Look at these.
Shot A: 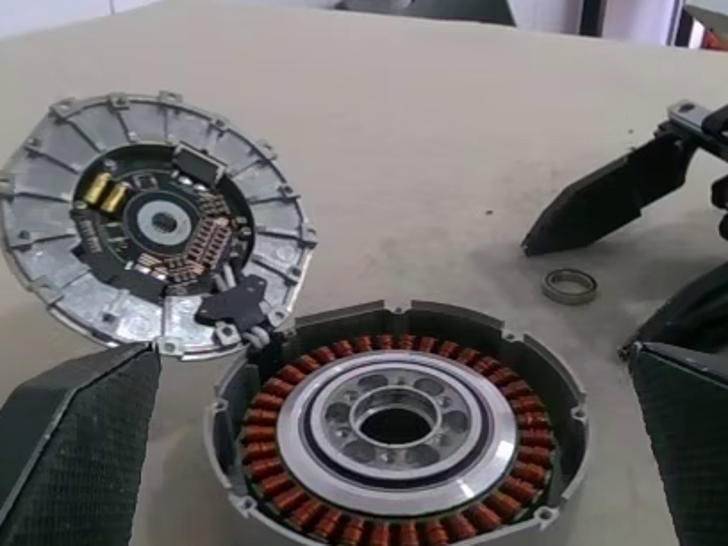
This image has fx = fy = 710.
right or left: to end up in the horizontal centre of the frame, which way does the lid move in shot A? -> right
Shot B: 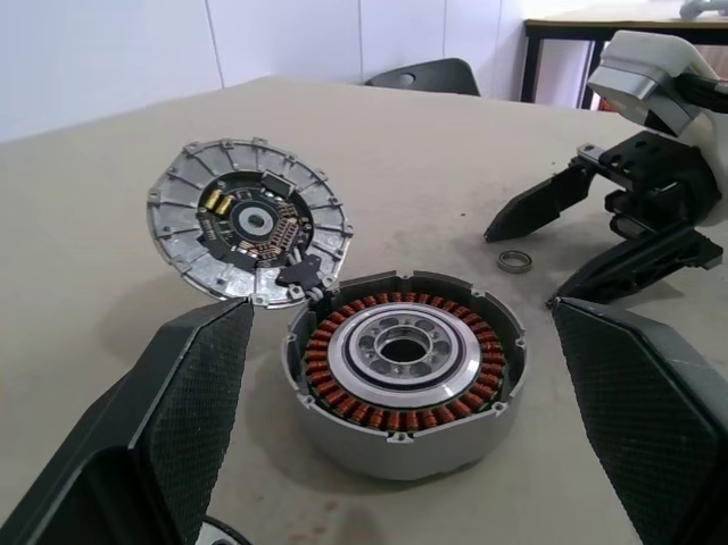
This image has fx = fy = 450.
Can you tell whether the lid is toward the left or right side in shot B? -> left
